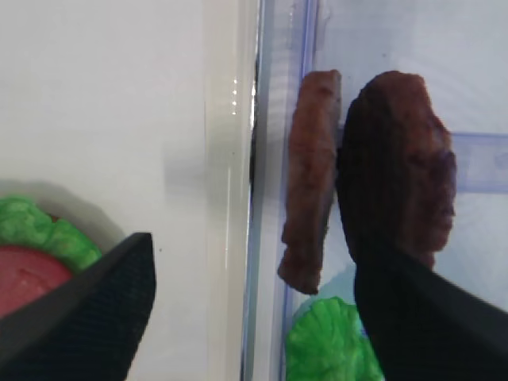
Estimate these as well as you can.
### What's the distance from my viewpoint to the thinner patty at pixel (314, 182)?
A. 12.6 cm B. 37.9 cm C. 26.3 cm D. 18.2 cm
A.

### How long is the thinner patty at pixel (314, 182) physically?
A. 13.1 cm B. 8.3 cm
B.

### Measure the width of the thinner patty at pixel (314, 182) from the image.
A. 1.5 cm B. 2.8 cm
A.

